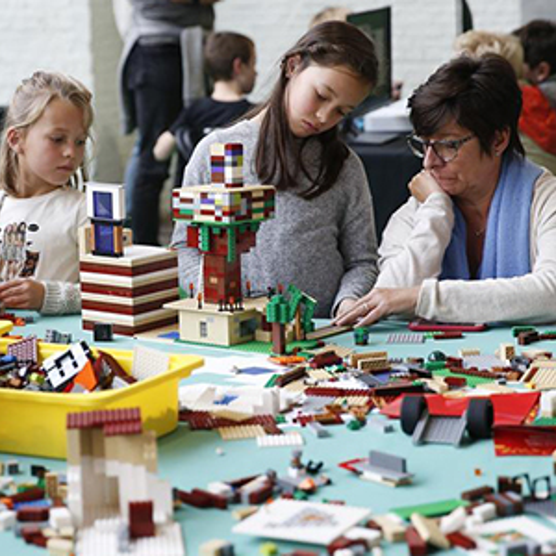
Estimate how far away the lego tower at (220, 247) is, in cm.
233.6
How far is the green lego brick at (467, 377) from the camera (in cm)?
204.1
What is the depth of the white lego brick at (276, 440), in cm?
174.6
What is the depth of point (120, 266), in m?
2.477
